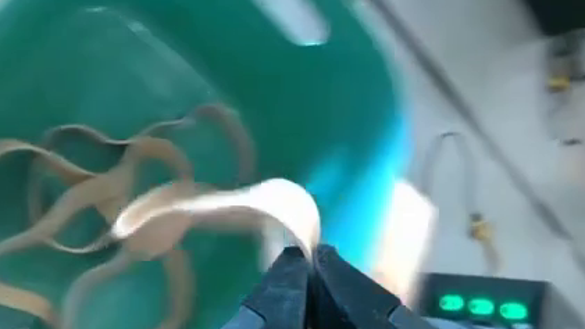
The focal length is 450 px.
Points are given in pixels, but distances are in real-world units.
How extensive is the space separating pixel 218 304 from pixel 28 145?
137mm

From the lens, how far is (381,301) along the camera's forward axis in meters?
0.074

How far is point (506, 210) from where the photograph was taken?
104.14 inches

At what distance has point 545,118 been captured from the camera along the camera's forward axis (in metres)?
3.147

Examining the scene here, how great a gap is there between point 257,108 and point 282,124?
0.020m

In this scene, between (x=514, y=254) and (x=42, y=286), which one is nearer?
(x=42, y=286)

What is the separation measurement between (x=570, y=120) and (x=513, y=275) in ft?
4.845

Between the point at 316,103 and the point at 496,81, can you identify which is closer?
the point at 316,103

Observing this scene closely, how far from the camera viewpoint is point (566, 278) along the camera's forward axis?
122.58 inches

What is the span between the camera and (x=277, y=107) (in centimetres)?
29.7

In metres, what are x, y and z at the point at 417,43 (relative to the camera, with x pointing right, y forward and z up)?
(0.579, 2.170, 0.562)

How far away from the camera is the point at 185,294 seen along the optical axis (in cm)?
25.9

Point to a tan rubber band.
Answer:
[184, 211]

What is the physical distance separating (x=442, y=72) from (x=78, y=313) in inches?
90.92

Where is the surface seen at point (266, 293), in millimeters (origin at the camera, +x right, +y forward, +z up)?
(-5, 76, -22)

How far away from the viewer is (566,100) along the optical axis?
3425mm

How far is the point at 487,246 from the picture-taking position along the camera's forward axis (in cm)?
245.9
